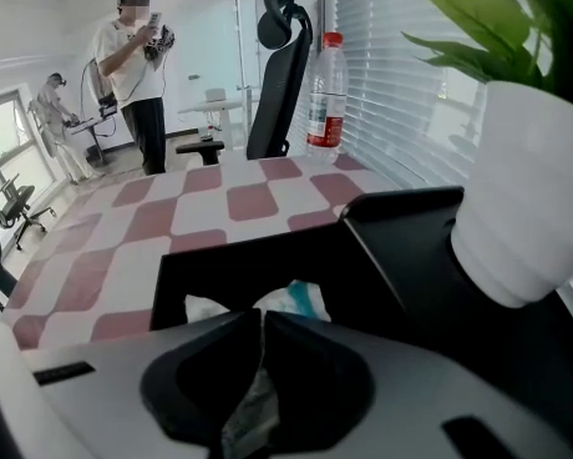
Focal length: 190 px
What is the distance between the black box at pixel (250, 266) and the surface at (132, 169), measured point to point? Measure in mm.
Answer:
Approximately 2989 mm.
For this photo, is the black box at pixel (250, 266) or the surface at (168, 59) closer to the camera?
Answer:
the black box at pixel (250, 266)
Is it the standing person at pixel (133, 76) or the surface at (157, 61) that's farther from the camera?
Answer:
The surface at (157, 61) is deeper.
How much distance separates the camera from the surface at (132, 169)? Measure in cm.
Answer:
It's about 206.2 cm away.
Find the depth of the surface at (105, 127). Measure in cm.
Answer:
The surface at (105, 127) sits about 220.5 cm away.
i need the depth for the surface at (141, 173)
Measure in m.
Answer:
Its depth is about 1.936 m.
